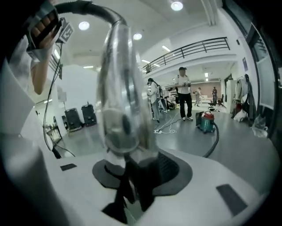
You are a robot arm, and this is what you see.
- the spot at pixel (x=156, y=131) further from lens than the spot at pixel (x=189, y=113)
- No
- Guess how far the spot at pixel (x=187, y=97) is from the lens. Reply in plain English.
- The spot at pixel (x=187, y=97) appears at a camera distance of 2.07 m.
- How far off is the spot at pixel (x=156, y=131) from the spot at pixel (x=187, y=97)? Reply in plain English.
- From the spot at pixel (x=187, y=97) to the spot at pixel (x=156, y=131) it is 1.62 m.
